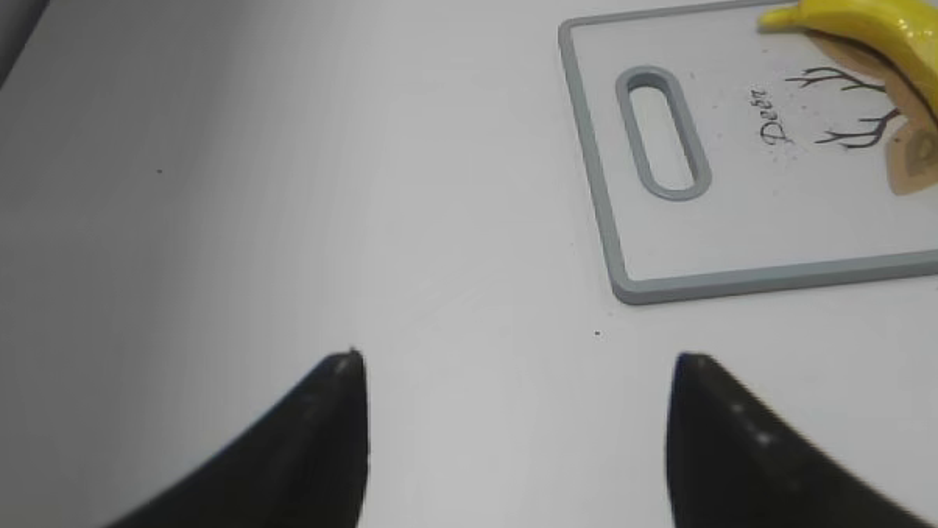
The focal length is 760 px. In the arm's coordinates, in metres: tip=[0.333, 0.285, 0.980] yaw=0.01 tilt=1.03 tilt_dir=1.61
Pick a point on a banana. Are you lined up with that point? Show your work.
Banana: at (937, 55)
Going straight down, the gripper lands: below the image
Error right in the image ≈ 0.233 m
Error up in the image ≈ 0.293 m
Image right, in the arm's axes = (cos(yaw), sin(yaw)) = (cos(0.01), sin(0.01)) = (1.000, 0.010)
Image up, in the arm's axes = (-sin(yaw), cos(yaw)) = (-0.010, 1.000)
Move = error right × image right + error up × image up = 0.233 × (1.000, 0.010) + 0.293 × (-0.010, 1.000) = (0.230, 0.295) m
Goal = tip + move = (0.333, 0.285) + (0.230, 0.295) = (0.563, 0.580) m
Distance to move = √(0.230² + 0.295²) = 0.374 m
Lined up (within 0.02 m)? 0.374 ≥ 0.02, so no
